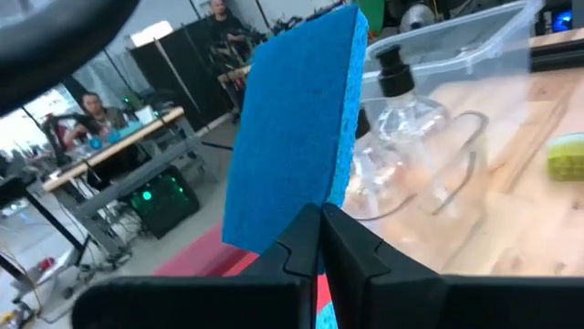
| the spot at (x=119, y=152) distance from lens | 2.8 m |
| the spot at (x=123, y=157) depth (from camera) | 2.8 m |
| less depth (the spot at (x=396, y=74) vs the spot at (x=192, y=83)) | the spot at (x=396, y=74) |
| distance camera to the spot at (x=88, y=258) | 2.8 m |
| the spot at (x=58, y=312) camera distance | 2.3 m |
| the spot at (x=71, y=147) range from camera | 2.7 m |
